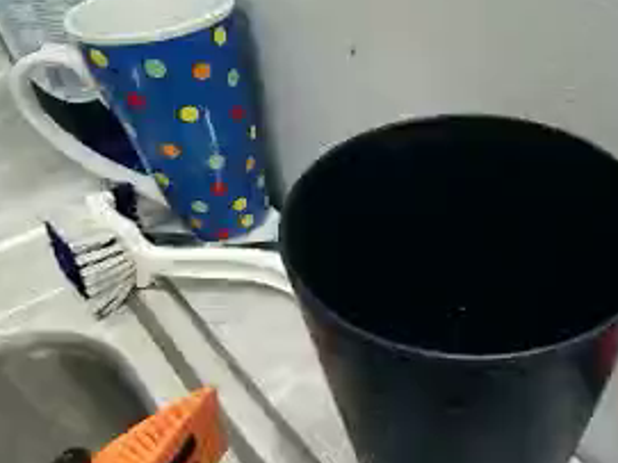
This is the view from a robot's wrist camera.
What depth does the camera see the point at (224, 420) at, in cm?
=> 29cm
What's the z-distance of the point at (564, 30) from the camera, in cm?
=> 16cm
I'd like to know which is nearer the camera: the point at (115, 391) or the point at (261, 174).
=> the point at (115, 391)
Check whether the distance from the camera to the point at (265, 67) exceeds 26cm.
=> yes
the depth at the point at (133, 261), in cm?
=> 35cm
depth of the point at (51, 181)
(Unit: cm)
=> 46cm
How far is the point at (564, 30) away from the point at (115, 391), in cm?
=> 30cm
